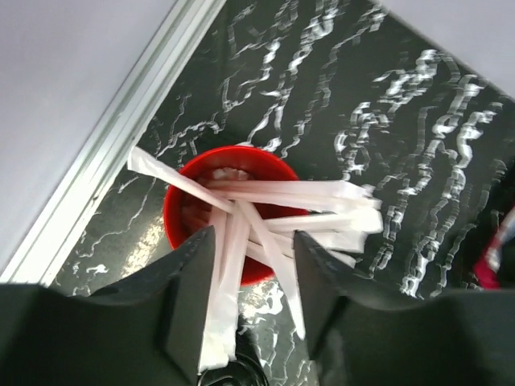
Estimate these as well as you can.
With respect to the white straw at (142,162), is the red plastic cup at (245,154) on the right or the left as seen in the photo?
right
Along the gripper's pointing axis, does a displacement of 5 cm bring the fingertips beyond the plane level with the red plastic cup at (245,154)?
no
